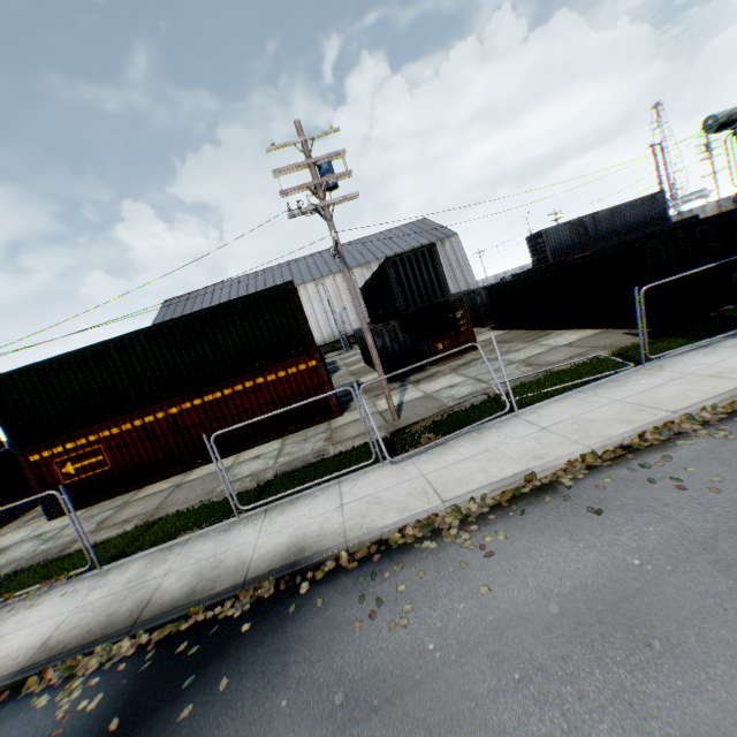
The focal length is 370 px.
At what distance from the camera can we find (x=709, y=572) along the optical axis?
159 inches

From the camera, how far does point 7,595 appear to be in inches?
335

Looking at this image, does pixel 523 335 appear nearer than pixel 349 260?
Yes

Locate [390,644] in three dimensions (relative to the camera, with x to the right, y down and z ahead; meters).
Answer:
(0.27, 3.34, 4.46)

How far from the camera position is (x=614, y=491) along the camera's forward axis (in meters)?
5.81

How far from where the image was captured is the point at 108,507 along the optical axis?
13.8m

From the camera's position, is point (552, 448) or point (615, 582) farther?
point (552, 448)

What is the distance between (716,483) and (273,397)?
13452 millimetres

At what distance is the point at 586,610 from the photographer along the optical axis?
407 centimetres

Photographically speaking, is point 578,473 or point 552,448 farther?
point 552,448

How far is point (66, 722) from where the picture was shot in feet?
16.2

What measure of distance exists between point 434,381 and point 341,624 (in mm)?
12097

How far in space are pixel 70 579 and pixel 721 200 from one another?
5498 centimetres

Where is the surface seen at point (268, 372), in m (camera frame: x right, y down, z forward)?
(-4.11, 0.17, 15.20)

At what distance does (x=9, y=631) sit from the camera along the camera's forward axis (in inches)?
289

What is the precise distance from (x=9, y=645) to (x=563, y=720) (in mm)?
9349

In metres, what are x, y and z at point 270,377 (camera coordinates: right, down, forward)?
(-4.06, 0.36, 15.21)

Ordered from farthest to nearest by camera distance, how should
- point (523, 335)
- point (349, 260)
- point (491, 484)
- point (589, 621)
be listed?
1. point (349, 260)
2. point (523, 335)
3. point (491, 484)
4. point (589, 621)

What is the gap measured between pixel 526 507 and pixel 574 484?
38.0 inches

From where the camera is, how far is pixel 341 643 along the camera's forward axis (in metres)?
4.72

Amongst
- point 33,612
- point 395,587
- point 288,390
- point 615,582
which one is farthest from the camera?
point 288,390

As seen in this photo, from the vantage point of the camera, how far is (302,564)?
20.8ft

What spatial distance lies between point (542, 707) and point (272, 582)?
4408 millimetres
